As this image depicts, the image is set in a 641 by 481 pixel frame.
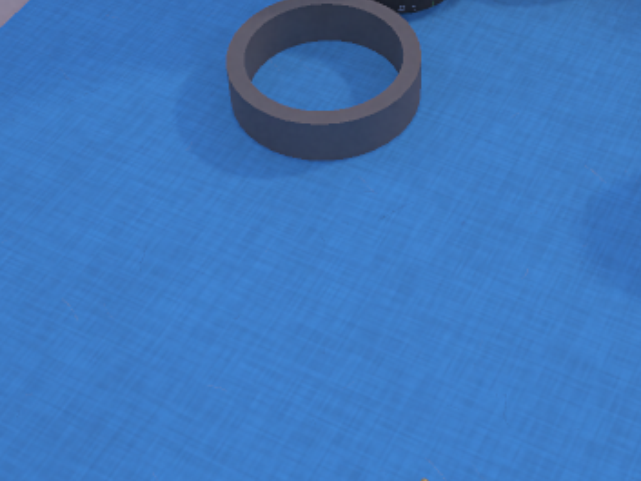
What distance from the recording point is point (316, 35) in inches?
24.57

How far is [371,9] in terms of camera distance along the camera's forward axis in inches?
23.78

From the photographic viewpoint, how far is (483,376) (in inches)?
19.42

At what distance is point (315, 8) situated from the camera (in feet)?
2.002
